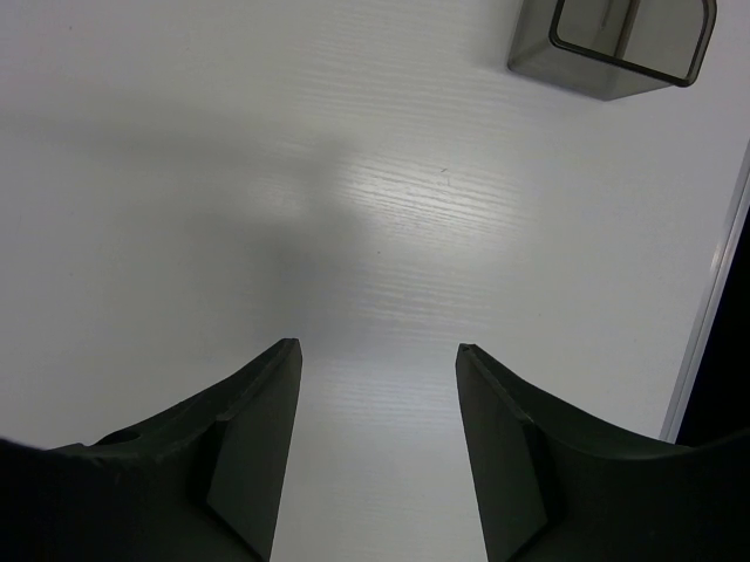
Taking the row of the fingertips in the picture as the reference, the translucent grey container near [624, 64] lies above it.
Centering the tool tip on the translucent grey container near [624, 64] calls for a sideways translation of 119 millimetres right.
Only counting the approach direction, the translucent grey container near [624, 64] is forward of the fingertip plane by 141 millimetres.
